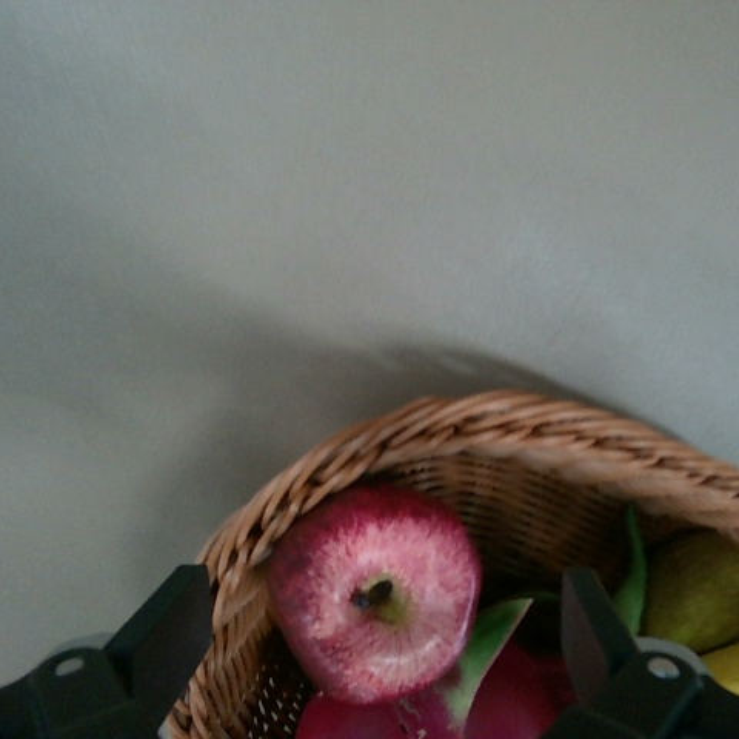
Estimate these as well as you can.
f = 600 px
- I'm about to grab the apple at pixel (376, 570). How wide is it (centimeters)? Roughly is fine. Write numbers in words.
- seven centimetres
- Which has the lower depth value, the apple at pixel (376, 570) or the basket?
- the apple
